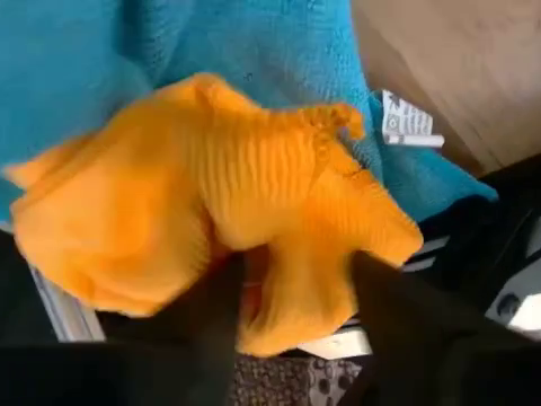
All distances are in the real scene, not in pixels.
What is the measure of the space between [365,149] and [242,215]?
5.0 centimetres

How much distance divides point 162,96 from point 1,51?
1.90 inches

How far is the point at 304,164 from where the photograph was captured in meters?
0.09

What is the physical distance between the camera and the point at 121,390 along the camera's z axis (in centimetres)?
3.6

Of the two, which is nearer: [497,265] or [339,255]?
[339,255]

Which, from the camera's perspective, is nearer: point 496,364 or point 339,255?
point 496,364

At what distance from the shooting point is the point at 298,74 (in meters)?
0.10

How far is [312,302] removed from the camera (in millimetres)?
104

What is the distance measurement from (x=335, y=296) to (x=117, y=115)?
0.08m

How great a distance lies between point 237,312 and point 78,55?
0.265 feet

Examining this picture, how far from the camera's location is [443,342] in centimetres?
6.2

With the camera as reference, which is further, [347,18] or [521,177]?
[521,177]

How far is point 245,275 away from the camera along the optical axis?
4.10 inches

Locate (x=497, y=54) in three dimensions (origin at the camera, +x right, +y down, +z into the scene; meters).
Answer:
(0.065, -0.042, 0.104)

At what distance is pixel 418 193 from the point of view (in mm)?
142

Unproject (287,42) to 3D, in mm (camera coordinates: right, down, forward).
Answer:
(5, -44, 101)

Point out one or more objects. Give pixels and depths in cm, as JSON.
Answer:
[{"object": "blue towel", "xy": [36, 78], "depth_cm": 10.0}, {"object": "orange towel", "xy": [228, 214], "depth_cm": 9.1}]

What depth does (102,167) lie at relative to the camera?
94 mm
